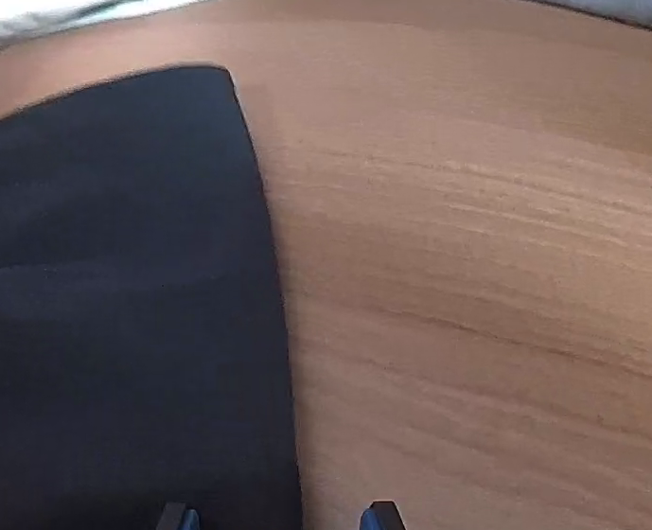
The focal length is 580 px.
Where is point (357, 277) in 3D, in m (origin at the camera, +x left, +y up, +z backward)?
(-0.010, -0.004, -0.189)

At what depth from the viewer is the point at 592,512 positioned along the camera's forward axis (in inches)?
5.02

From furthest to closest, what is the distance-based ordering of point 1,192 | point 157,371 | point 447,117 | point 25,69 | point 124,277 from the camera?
point 25,69 > point 447,117 > point 1,192 > point 124,277 > point 157,371

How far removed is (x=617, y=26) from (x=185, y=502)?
316 millimetres

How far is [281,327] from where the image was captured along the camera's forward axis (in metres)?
0.17

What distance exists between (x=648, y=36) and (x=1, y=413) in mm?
347

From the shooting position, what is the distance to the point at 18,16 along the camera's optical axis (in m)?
0.41

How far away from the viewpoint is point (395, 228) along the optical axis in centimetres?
20.1

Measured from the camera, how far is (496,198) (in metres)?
0.20

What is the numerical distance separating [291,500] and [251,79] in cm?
21.7

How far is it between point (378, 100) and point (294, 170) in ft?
0.19

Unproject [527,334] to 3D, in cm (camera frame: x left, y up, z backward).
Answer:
(-6.0, -1.9, -16.5)

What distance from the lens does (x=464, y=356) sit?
0.539ft

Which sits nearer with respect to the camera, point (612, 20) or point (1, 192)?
point (1, 192)

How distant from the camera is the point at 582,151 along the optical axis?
21.5 cm

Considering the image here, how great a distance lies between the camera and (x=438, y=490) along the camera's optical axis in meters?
0.14

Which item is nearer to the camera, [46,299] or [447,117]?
[46,299]
